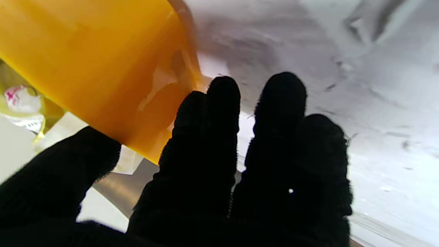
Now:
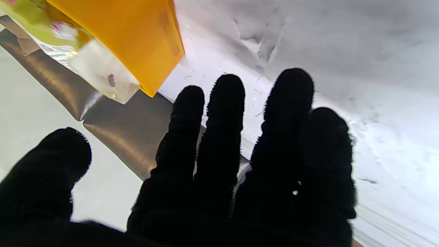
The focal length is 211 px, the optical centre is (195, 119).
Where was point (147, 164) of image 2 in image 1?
hidden
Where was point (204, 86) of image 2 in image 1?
hidden
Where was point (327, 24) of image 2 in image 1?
out of view
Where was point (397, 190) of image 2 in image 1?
out of view
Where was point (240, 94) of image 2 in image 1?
on the gripper
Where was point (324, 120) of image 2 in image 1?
on the gripper
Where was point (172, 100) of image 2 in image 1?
hidden
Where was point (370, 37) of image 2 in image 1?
out of view
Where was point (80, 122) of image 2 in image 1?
hidden
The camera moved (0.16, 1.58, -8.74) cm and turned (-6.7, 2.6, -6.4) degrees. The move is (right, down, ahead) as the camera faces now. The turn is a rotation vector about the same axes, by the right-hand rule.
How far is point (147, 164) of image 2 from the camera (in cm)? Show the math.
In image 1: hidden, so can't triangulate
Depth ≈ 49.2 cm
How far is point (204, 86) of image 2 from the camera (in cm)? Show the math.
In image 1: hidden, so can't triangulate
Depth ≈ 27.6 cm
